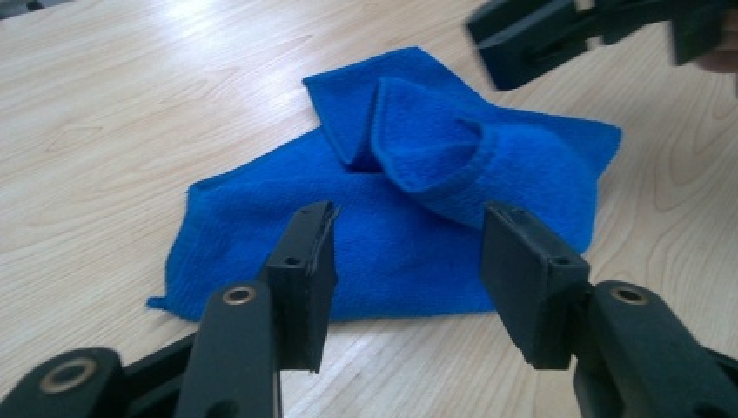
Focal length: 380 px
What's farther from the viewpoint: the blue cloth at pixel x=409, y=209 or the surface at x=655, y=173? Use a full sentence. Of the two, the blue cloth at pixel x=409, y=209 and the surface at x=655, y=173, the farther is the surface at x=655, y=173.
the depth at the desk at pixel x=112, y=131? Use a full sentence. The picture puts the desk at pixel x=112, y=131 at a depth of 233mm.
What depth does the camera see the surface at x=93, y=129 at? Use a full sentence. Looking through the camera, the surface at x=93, y=129 is about 233mm away.
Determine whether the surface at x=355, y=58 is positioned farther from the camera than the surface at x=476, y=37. yes
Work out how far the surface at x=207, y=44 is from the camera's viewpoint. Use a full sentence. The scene depth at the surface at x=207, y=44 is 298mm.
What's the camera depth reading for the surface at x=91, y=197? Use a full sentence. The distance from the camera to the surface at x=91, y=197 is 200mm.
